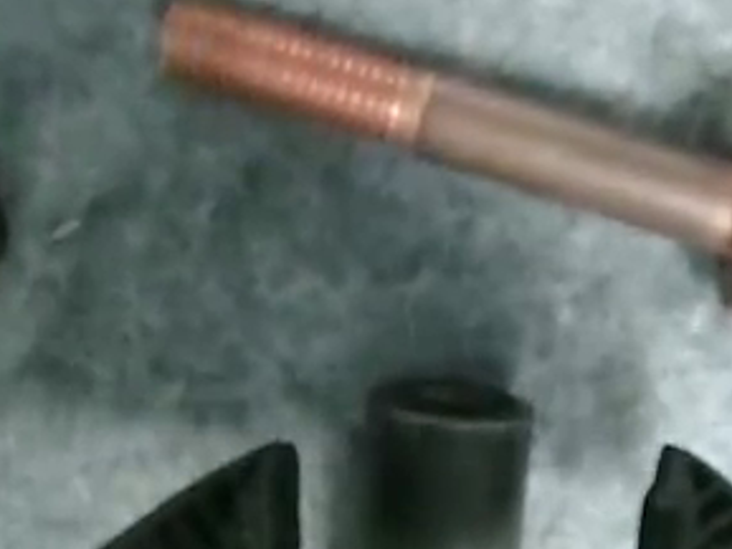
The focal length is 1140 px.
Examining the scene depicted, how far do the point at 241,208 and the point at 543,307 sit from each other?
0.03 meters

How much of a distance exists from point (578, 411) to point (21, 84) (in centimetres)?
7.0

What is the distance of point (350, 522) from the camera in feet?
0.42

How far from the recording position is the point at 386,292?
4.88 inches

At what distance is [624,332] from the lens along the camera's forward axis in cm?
12.3

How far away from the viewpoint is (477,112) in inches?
4.51

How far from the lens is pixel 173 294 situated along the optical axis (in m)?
0.12

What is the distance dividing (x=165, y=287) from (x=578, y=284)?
0.04 meters

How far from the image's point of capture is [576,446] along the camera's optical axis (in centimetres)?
12.5

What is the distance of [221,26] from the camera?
0.382 feet

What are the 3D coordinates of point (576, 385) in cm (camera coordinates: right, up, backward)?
(2.3, -1.2, -12.4)

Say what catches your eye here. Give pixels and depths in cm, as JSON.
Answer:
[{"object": "bolt", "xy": [533, 142], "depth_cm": 11.4}]

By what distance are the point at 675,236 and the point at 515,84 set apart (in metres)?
0.02

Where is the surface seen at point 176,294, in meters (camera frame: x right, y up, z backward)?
(-0.021, -0.002, -0.125)

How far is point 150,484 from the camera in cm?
12.8
